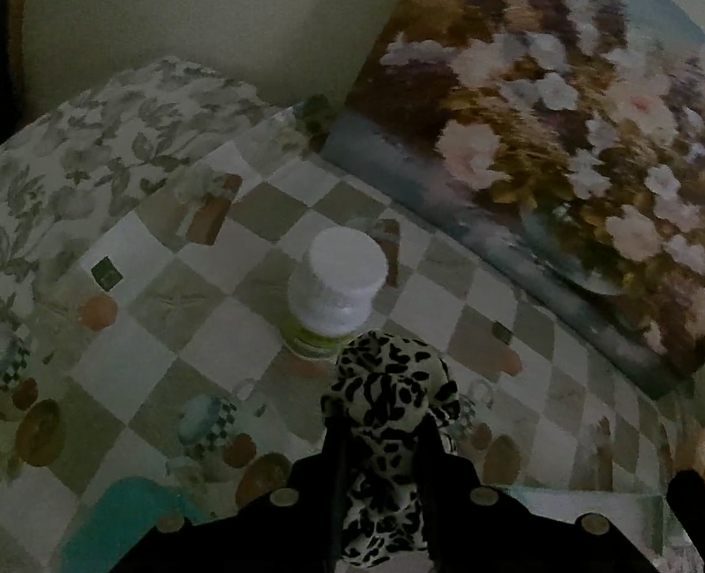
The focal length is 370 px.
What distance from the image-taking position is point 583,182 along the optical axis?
12.82 inches

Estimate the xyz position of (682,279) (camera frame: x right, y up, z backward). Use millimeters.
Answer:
(393, 24, -313)

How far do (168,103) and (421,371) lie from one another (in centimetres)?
49.5

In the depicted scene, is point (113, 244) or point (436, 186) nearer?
point (113, 244)

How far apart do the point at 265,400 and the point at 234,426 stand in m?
0.031

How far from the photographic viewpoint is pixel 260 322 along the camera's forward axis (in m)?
0.291

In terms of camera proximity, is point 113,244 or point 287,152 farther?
point 287,152

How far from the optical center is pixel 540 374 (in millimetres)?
348

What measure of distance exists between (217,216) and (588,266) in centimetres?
40.2

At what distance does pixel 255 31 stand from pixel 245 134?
229mm

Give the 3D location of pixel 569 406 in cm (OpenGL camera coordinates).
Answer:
(23.5, -12.5, -33.6)

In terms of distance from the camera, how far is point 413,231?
405 mm

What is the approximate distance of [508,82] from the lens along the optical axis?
309 mm

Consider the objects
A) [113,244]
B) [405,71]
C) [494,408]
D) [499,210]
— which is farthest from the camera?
[499,210]

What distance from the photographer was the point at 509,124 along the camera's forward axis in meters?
0.331

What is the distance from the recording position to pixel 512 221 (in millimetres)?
383

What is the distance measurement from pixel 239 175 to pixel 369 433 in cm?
33.1

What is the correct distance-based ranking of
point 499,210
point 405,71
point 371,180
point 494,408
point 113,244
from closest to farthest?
point 113,244 → point 494,408 → point 405,71 → point 499,210 → point 371,180

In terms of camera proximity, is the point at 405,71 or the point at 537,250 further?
the point at 537,250

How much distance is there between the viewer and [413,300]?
1.151ft

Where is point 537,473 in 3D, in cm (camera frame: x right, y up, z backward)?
(17.3, -17.2, -28.2)

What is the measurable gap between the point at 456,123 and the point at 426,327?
0.710ft

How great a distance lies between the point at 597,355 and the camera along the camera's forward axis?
1.315 ft
